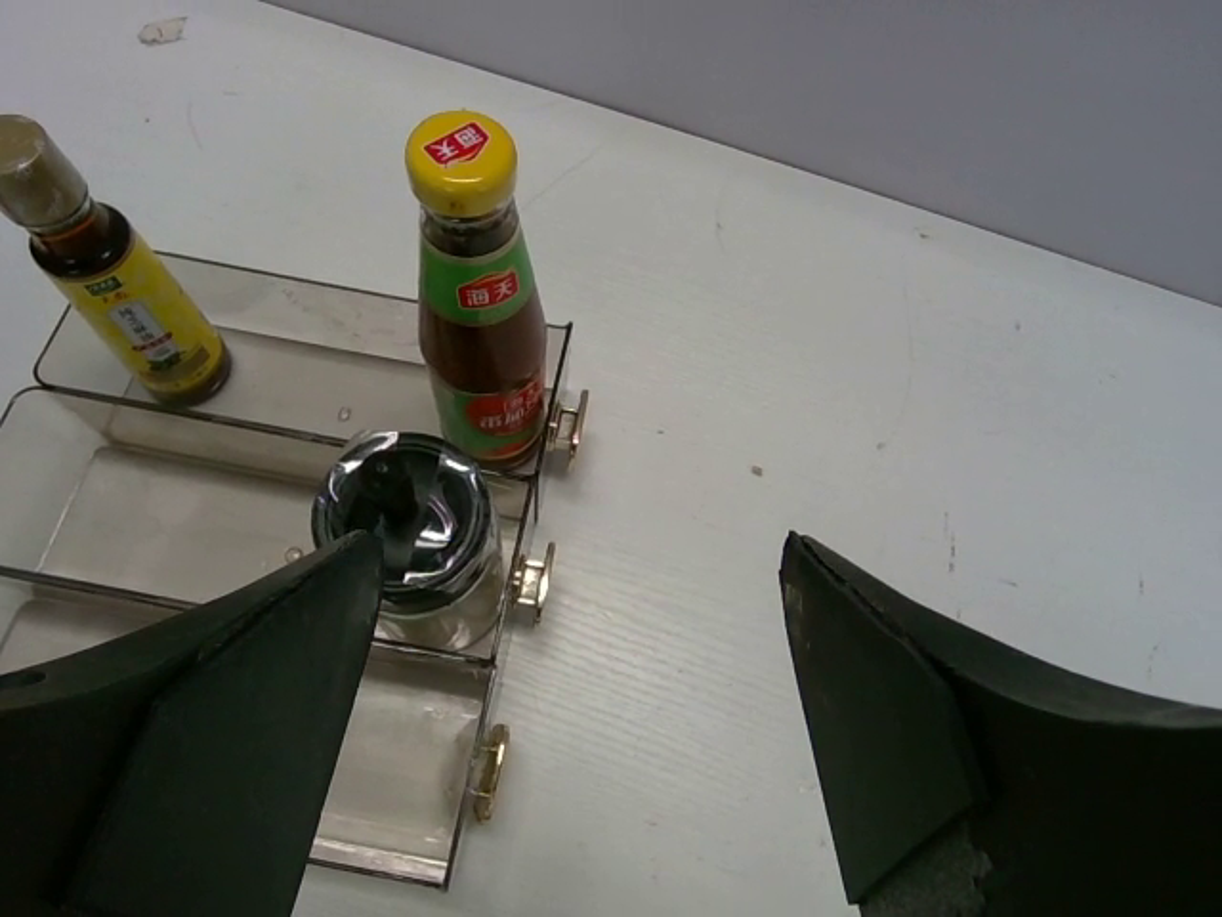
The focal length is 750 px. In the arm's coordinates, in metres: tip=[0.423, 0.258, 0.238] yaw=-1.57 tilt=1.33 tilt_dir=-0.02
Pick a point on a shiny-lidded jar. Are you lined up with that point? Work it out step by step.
Shiny-lidded jar: at (405, 545)
Spot straight below the gripper: (559, 704)
Offset right in the image: about -0.055 m
Offset up in the image: about 0.035 m
Image right, in the arm's axes = (cos(yaw), sin(yaw)) = (cos(-1.57), sin(-1.57)) = (0.001, -1.000)
Image up, in the arm's axes = (-sin(yaw), cos(yaw)) = (1.000, 0.001)
Move = offset right * image right + offset up * image up = -0.055 * (0.001, -1.000) + 0.035 * (1.000, 0.001) = (0.035, 0.055) m
New position = tip + move = (0.423, 0.258) + (0.035, 0.055) = (0.458, 0.313) m
Distance to move = sqrt(0.035^2 + 0.055^2) = 0.065 m
Lined up (within 0.02 m)? 0.065 >= 0.02, so no
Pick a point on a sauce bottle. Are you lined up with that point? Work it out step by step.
Sauce bottle: at (478, 306)
Spot straight below the gripper: (559, 704)
Offset right in the image: about -0.036 m
Offset up in the image: about 0.115 m
Image right, in the arm's axes = (cos(yaw), sin(yaw)) = (cos(-1.57), sin(-1.57)) = (0.001, -1.000)
Image up, in the arm's axes = (-sin(yaw), cos(yaw)) = (1.000, 0.001)
Move = offset right * image right + offset up * image up = -0.036 * (0.001, -1.000) + 0.115 * (1.000, 0.001) = (0.115, 0.036) m
New position = tip + move = (0.423, 0.258) + (0.115, 0.036) = (0.538, 0.294) m
Distance to move = sqrt(0.115^2 + 0.036^2) = 0.121 m
Lined up (within 0.02 m)? 0.121 >= 0.02, so no
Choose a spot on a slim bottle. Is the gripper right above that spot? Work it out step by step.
Slim bottle: at (115, 268)
Spot straight below the gripper: (559, 704)
Offset right in the image: about -0.185 m
Offset up in the image: about 0.149 m
Image right, in the arm's axes = (cos(yaw), sin(yaw)) = (cos(-1.57), sin(-1.57)) = (0.001, -1.000)
Image up, in the arm's axes = (-sin(yaw), cos(yaw)) = (1.000, 0.001)
Move = offset right * image right + offset up * image up = -0.185 * (0.001, -1.000) + 0.149 * (1.000, 0.001) = (0.149, 0.185) m
New position = tip + move = (0.423, 0.258) + (0.149, 0.185) = (0.572, 0.443) m
Distance to move = sqrt(0.149^2 + 0.185^2) = 0.238 m
Lined up (within 0.02 m)? 0.238 >= 0.02, so no
